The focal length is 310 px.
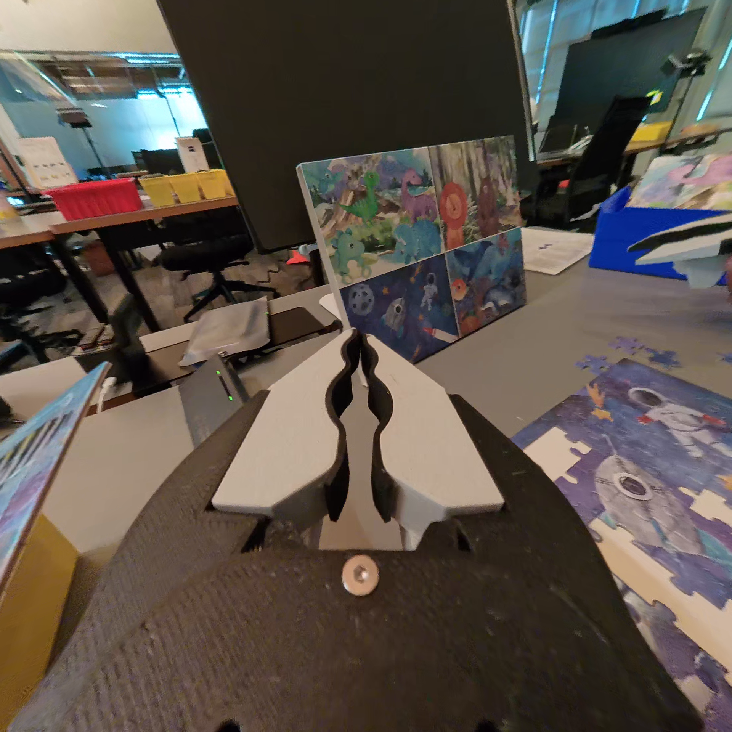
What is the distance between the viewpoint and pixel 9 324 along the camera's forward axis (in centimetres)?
124.5

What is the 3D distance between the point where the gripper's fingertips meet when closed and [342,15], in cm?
35.2

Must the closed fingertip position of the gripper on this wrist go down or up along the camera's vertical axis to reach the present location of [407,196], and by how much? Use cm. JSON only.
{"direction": "up", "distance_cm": 16.5}

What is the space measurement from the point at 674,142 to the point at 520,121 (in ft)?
13.258

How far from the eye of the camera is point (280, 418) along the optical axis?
0.086m

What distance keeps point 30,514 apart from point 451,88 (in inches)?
20.12

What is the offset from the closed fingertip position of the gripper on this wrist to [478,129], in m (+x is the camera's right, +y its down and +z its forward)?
(0.146, -0.294, 0.247)

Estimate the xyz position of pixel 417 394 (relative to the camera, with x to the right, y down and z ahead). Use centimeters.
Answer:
(1.6, 0.9, 9.5)

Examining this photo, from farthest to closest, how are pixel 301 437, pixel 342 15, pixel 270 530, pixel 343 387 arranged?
pixel 342 15, pixel 343 387, pixel 301 437, pixel 270 530

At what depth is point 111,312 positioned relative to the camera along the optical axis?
1.128ft

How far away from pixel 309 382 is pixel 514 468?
0.063m

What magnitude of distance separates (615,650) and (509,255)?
0.456 metres

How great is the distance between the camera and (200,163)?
1.612 metres

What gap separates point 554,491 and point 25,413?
1.682ft

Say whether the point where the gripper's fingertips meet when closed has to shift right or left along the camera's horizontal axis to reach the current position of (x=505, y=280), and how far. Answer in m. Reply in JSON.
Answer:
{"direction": "right", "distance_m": 0.195}

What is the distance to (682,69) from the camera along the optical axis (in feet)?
8.097

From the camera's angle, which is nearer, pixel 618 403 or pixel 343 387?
pixel 343 387

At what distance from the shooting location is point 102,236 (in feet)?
4.538

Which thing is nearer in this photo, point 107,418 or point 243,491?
point 243,491

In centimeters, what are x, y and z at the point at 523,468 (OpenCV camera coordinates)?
(3.7, 2.4, 7.3)

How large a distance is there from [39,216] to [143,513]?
2209 millimetres

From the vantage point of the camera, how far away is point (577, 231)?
2.106m

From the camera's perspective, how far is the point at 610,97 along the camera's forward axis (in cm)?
402.1

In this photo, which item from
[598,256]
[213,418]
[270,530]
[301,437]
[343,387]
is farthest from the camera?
[598,256]

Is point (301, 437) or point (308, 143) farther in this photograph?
point (308, 143)

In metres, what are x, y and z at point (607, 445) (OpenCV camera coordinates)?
(0.199, 0.066, 0.253)

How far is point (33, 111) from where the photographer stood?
3750 millimetres
